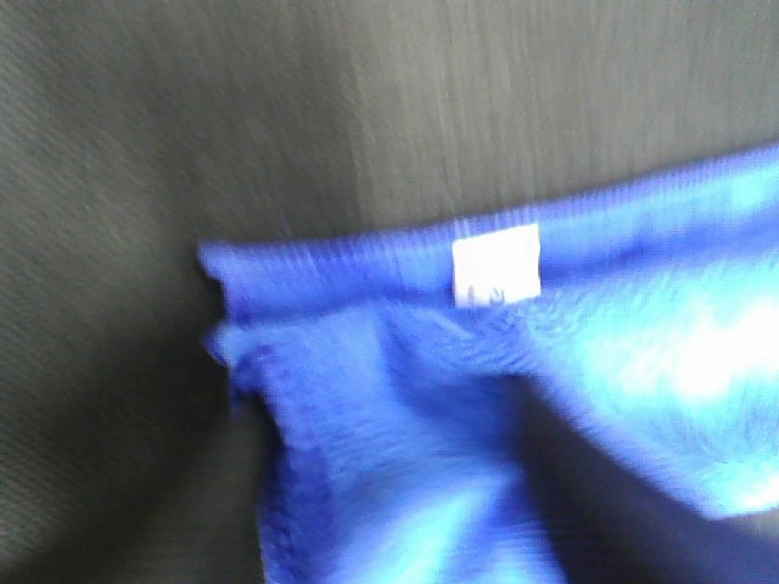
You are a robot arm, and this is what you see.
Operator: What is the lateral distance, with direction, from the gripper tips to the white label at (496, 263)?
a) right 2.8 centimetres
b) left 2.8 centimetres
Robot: a)
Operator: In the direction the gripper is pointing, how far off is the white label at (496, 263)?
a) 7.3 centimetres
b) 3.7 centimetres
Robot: b)
